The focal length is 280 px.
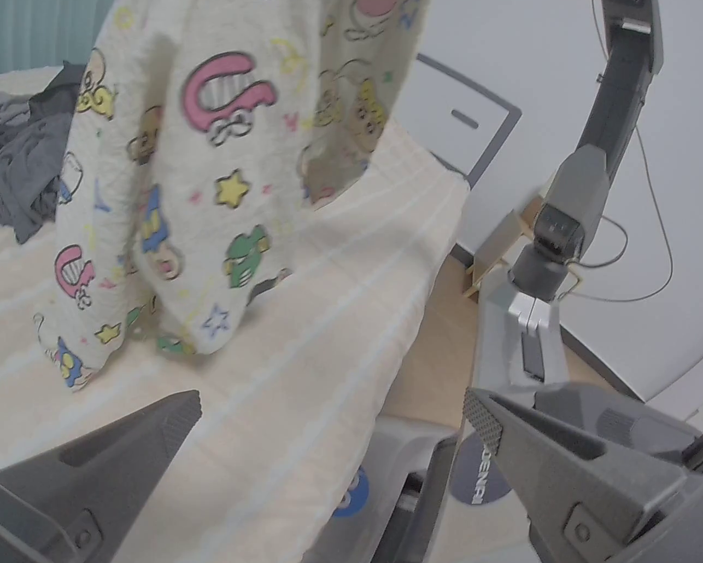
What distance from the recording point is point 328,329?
0.37 meters

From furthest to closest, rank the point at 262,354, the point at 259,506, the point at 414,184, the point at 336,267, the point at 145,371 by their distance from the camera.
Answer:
the point at 414,184, the point at 336,267, the point at 262,354, the point at 145,371, the point at 259,506

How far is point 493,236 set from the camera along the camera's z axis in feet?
4.68

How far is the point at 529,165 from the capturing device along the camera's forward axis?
47.46 inches

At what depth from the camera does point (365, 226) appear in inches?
23.23

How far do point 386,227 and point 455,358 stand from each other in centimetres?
72.5

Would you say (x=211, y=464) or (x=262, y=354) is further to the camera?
(x=262, y=354)

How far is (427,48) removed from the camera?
1.11m

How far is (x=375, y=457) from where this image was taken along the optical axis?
0.44m

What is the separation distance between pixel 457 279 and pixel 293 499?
1.42 metres

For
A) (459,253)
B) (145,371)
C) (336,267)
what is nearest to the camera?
(145,371)

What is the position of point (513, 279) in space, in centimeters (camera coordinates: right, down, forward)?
(26.2, 0.0, 42.7)

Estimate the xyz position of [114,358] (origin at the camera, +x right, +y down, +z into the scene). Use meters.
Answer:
(-0.226, 0.080, 0.216)

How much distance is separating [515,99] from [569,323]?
51.34 inches

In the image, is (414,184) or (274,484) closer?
(274,484)

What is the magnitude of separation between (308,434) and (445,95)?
1523 mm

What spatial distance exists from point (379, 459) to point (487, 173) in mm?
1383

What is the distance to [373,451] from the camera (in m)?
0.45

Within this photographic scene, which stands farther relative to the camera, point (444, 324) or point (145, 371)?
point (444, 324)

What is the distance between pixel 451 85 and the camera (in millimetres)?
1170

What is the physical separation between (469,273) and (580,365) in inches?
38.58

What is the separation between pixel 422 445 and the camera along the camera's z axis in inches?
19.56

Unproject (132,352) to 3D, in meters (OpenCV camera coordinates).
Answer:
(-0.213, 0.075, 0.230)
